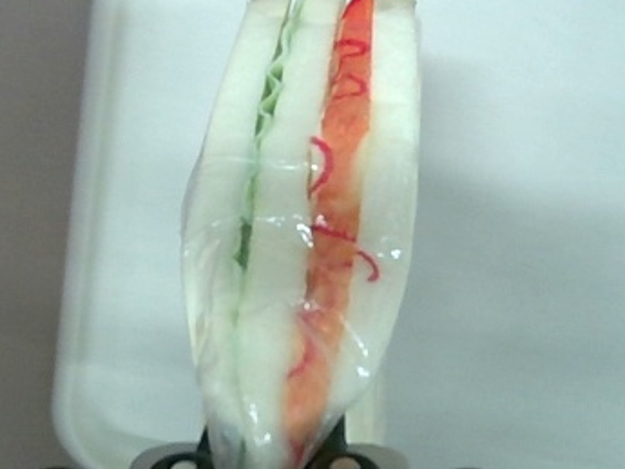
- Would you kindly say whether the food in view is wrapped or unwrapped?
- It is wrapped in clear, shiny plastic.
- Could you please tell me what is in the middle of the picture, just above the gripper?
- It is a sandwich in clear plastic wrap.
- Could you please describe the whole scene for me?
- A sandwich in clear plastic, with white bread and green and orange-red layers, stands out against a pale, tray-like surface with a rounded corner. Dark gripper parts are visible at the bottom edge, and a grey-brown area runs along the left side.
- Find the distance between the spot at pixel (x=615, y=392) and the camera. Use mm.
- Roughly 307 mm from the viewpoint.
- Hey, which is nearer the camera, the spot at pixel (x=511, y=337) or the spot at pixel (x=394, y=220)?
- The spot at pixel (x=394, y=220) is the nearer one.
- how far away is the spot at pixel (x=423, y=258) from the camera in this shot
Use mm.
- The spot at pixel (x=423, y=258) sits about 298 mm away.
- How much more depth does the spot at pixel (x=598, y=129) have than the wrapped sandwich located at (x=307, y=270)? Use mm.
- Just about 144 mm.
